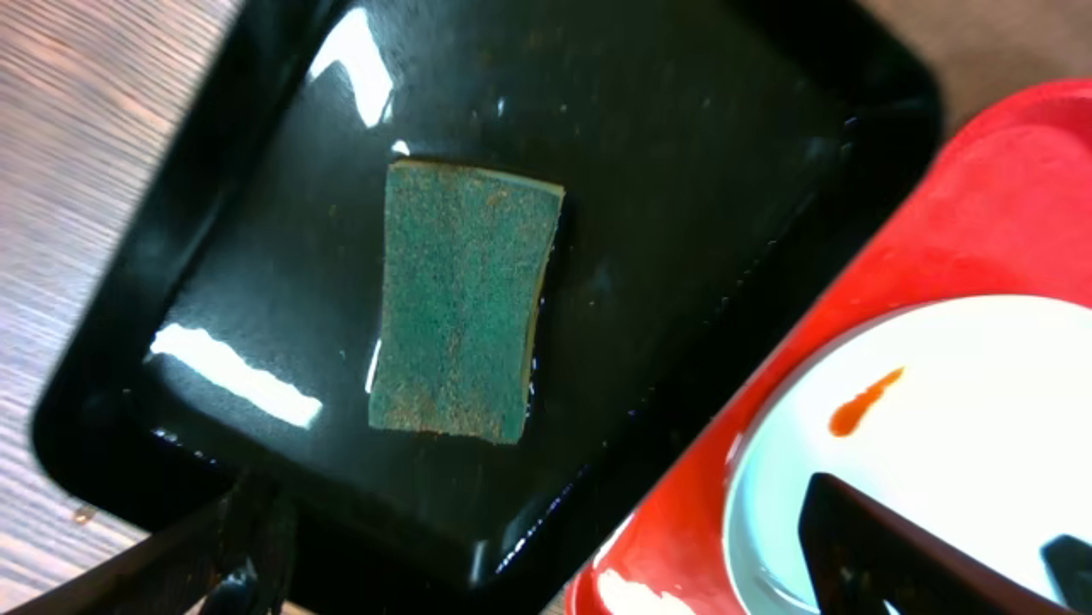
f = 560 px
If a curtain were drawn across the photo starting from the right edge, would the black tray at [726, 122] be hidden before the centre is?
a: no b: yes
b
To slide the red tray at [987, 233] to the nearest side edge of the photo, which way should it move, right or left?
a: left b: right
b
